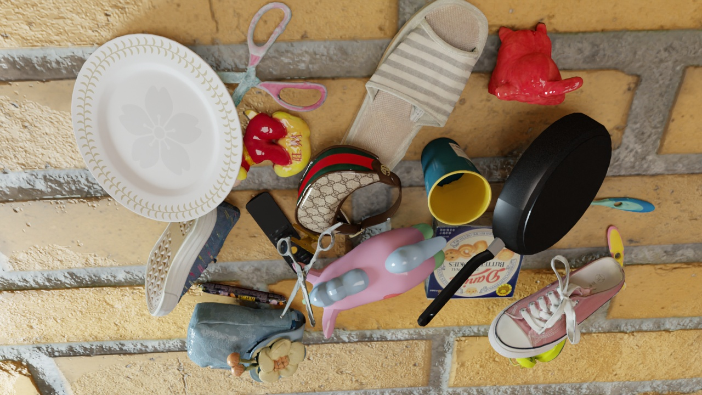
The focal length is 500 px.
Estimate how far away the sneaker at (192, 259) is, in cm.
75.9
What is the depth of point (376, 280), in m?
0.660
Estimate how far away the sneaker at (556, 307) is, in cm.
78.2
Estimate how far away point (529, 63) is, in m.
0.552
